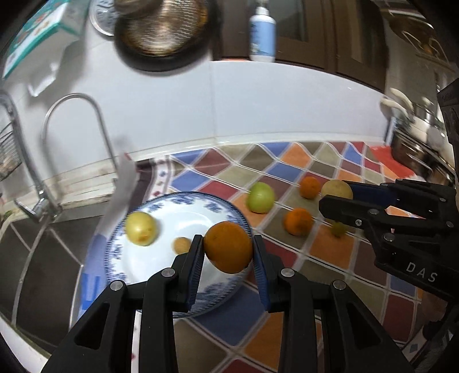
comparing the small orange near (228,249) and the yellow fruit near (140,228), the one that's actually smaller is the small orange.
The yellow fruit near (140,228), as compared with the green fruit near (260,201), is found further to the left in the image.
In this photo, the way the yellow fruit near (140,228) must go, left or right, to reach the small orange near (228,249) is right.
Compared with the small orange near (228,249), the blue-and-white plate near (184,214) is, in distance from the camera, farther.
To place the green fruit near (260,201) at the blue-and-white plate near (184,214), the robot would have to move it horizontally to the left in the image.
